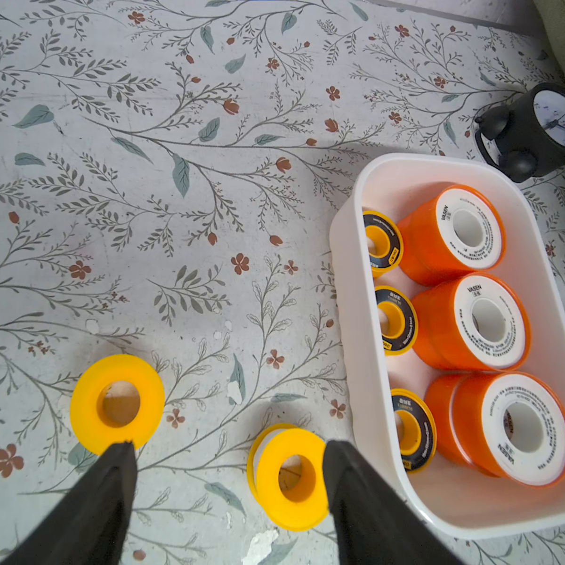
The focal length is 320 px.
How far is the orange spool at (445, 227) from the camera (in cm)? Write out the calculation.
Actual span ≈ 6.4 cm
Edge pixels: (436, 197), (460, 276)
Span in the image = √((460 - 436)² + (276 - 197)²) = 83 px
Distance from the camera = focal length · actual span / span in the image = 320 · 6.4 / 83 = 24.7 cm
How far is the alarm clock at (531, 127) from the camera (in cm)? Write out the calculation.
Actual span ≈ 8.5 cm
Edge pixels: (517, 98), (552, 170)
Span in the image = √((552 - 517)² + (170 - 98)²) = 80 px
Distance from the camera = focal length · actual span / span in the image = 320 · 8.5 / 80 = 34.0 cm
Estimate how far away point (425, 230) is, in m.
0.266
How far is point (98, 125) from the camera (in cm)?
27.6
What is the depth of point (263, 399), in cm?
24.4
